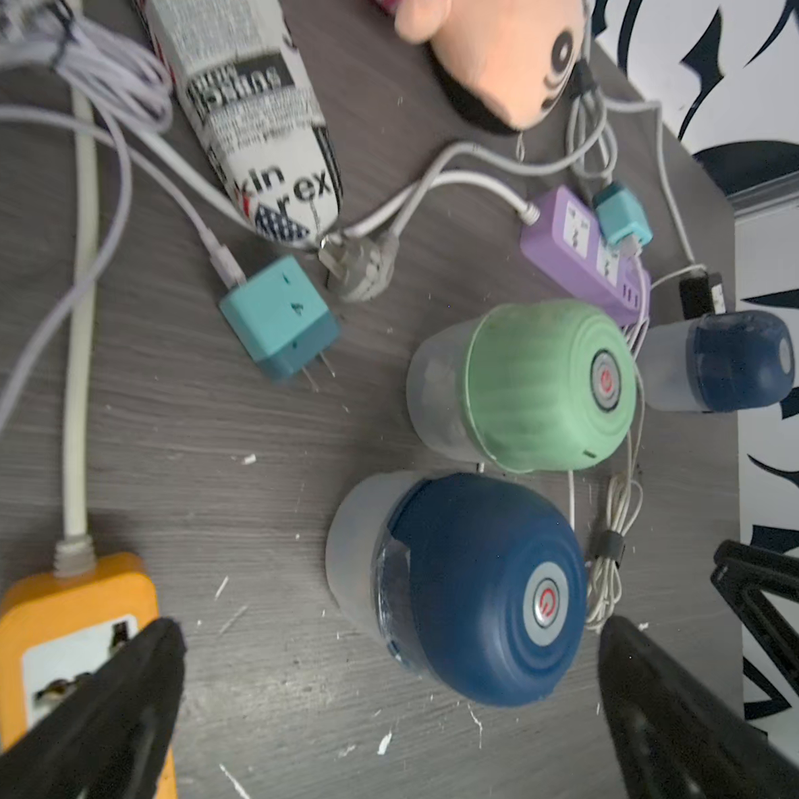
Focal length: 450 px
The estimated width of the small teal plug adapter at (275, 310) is 4.4 cm.
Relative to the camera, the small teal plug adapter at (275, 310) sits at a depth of 21.3 cm.
